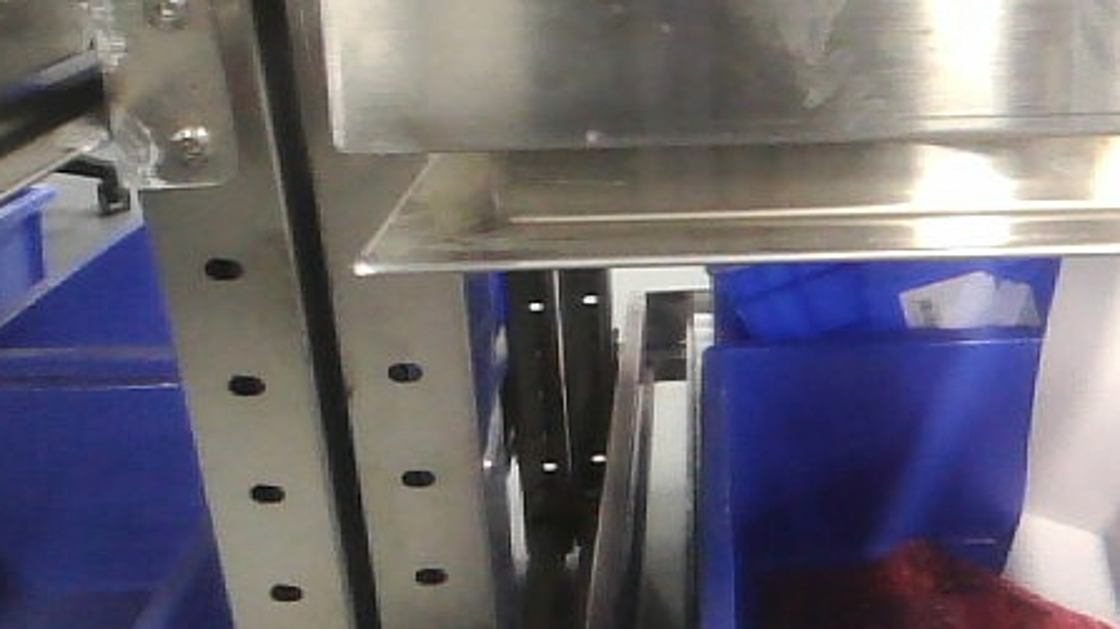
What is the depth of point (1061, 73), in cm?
28.8
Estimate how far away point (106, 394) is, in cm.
88.6
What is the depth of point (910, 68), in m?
0.287
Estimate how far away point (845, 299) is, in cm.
94.3
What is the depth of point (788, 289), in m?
0.942
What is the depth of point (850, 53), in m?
0.285
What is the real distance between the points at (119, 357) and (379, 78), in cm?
74.4
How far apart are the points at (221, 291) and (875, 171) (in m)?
0.258
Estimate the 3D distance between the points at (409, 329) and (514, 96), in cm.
20.4
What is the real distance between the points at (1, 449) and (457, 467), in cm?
59.0
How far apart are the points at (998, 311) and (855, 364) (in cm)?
12.2
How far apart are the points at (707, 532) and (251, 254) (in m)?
0.352
